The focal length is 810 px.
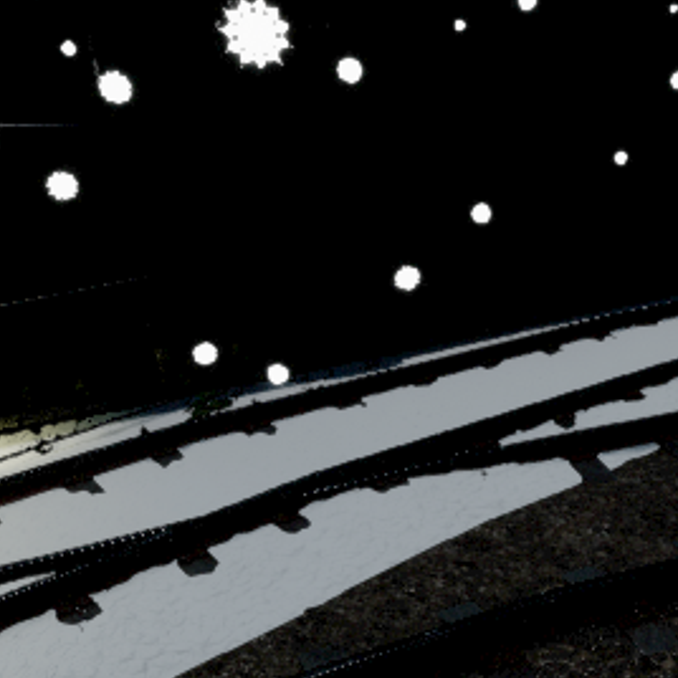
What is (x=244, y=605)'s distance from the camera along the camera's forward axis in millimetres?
4508

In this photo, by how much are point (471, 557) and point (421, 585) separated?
1.33ft

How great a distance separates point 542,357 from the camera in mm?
8800

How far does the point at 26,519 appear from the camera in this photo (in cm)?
623

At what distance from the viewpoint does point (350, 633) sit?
4139mm

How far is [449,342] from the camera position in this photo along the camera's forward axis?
1126cm

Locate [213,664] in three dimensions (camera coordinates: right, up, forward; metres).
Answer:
(-0.59, -1.64, 4.11)

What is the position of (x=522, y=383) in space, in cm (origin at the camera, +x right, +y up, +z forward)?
(188, -47, 789)

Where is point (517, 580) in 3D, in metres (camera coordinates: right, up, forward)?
(1.02, -1.37, 4.36)

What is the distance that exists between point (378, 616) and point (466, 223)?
322 inches

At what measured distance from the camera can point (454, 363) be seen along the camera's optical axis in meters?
8.61

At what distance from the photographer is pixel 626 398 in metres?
6.83

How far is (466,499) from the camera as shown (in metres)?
5.40

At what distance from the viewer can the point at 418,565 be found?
187 inches
